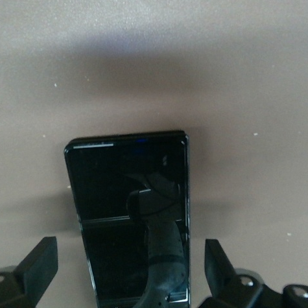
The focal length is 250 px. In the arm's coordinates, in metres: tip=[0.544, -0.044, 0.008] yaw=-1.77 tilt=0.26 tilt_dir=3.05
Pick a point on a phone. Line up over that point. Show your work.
Phone: pixel (129, 218)
Where the gripper would land: (133, 240)
Error right in the picture ~ -0.002 m
Error up in the picture ~ 0.018 m
Picture right, in the arm's axes = (cos(yaw), sin(yaw)) = (cos(-1.77), sin(-1.77)) = (-0.198, -0.980)
Picture up, in the arm's axes = (-sin(yaw), cos(yaw)) = (0.980, -0.198)
Move = error right * picture right + error up * picture up = -0.002 * (-0.198, -0.980) + 0.018 * (0.980, -0.198) = (0.018, -0.002) m
New position = tip + move = (0.544, -0.044) + (0.018, -0.002) = (0.562, -0.046) m
Distance to move = sqrt(0.018**2 + (-0.002)**2) = 0.018 m
Already lined up (within 0.02 m)? 0.018 < 0.02, so yes
